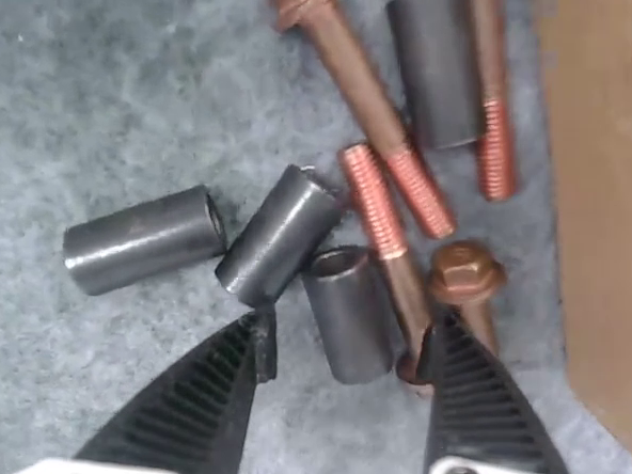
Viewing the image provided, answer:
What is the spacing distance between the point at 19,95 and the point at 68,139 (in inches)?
0.56

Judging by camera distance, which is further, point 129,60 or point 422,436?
point 422,436

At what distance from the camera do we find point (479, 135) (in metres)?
0.118

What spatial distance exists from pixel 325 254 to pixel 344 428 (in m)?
0.059

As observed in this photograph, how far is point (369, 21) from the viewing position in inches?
4.82

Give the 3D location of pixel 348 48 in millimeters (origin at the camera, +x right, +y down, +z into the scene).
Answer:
(8, -44, 112)

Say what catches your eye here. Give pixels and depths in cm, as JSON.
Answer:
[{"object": "bolt", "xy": [376, 206], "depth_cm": 12.5}]

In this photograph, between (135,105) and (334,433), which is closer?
(135,105)

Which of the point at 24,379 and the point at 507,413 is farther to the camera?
the point at 24,379

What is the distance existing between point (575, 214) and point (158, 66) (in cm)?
11.2

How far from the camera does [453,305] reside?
135mm

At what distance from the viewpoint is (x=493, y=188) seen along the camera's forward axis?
132 millimetres

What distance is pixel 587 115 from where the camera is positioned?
11.0 centimetres

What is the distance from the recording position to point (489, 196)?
13.3cm

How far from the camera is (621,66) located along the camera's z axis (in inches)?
3.68

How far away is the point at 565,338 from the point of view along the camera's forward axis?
0.151m

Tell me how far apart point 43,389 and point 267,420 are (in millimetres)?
63

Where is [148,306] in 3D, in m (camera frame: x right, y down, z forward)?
(-0.046, 0.019, 0.131)
